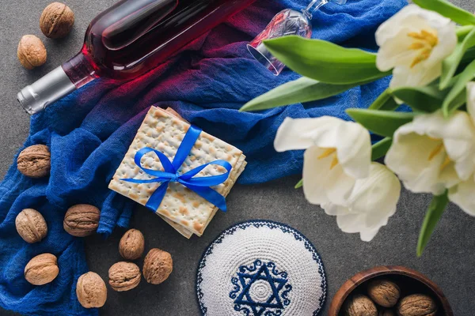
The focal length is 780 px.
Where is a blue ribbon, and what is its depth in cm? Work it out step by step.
Pixel: (184, 178)
Endpoints: (121, 178), (226, 179)
Size in pixels = √((226 − 121)² + (179 − 178)²) = 105 px
True size ≈ 12.3 cm
Distance = focal length × true size ÷ size in pixels = 780 × 12.3 ÷ 105 = 91.4 cm
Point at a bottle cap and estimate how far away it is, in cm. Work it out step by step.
Pixel: (45, 91)
Endpoints: (21, 105), (68, 77)
Size in pixels = √((68 − 21)² + (105 − 77)²) = 55 px
True size ≈ 6.1 cm
Distance = focal length × true size ÷ size in pixels = 780 × 6.1 ÷ 55 = 86.5 cm
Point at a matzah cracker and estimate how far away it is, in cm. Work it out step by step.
Pixel: (168, 144)
Endpoints: (139, 129), (212, 212)
Size in pixels = √((212 − 139)² + (212 − 129)²) = 111 px
True size ≈ 13.2 cm
Distance = focal length × true size ÷ size in pixels = 780 × 13.2 ÷ 111 = 92.8 cm
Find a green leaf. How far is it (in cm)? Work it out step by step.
Pixel: (325, 61)
Endpoints: (265, 45), (387, 75)
Size in pixels = √((387 − 265)² + (75 − 45)²) = 126 px
True size ≈ 10.2 cm
Distance = focal length × true size ÷ size in pixels = 780 × 10.2 ÷ 126 = 63.1 cm
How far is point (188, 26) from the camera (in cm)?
90.7
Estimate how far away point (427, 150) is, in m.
0.579
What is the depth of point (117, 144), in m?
0.938
